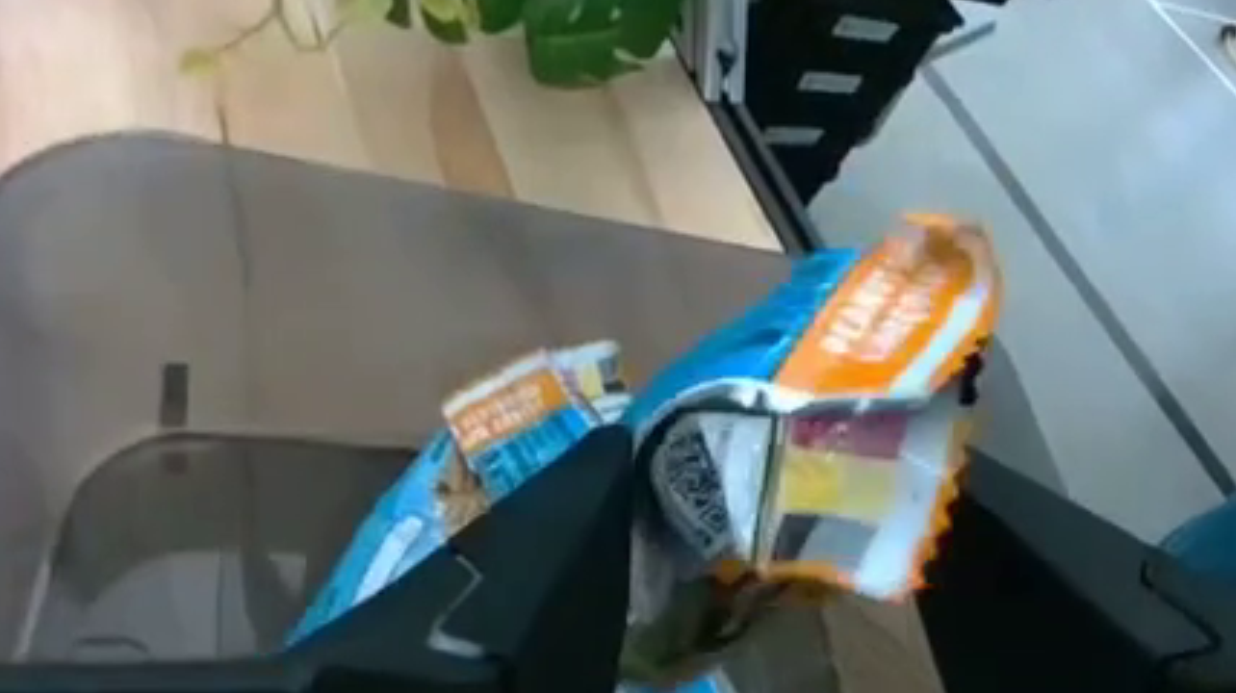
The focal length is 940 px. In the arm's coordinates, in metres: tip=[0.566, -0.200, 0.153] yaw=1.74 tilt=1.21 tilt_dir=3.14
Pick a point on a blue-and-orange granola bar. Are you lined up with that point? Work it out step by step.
Blue-and-orange granola bar: pixel (833, 397)
Where the gripper would land if lowered straight down: (770, 466)
Error right in the picture ≈ -0.012 m, ignoring height (the point only appears right of the landing spot because of the viewpoint)
Error up in the picture ≈ -0.018 m, ignoring height (the point only appears above the landing spot because of the viewpoint)
Picture right, in the arm's axes = (cos(yaw), sin(yaw)) = (cos(1.74), sin(1.74)) = (-0.168, 0.986)
Picture up, in the arm's axes = (-sin(yaw), cos(yaw)) = (-0.986, -0.168)
Move = error right × picture right + error up × picture up = -0.012 × (-0.168, 0.986) + (-0.018) × (-0.986, -0.168) = (0.020, -0.009) m
New position = tip + move = (0.566, -0.200) + (0.020, -0.009) = (0.586, -0.209) m
Distance to move = √(0.020² + (-0.009)²) = 0.022 m
Lined up (within 0.02 m)? 0.022 ≥ 0.02, so no
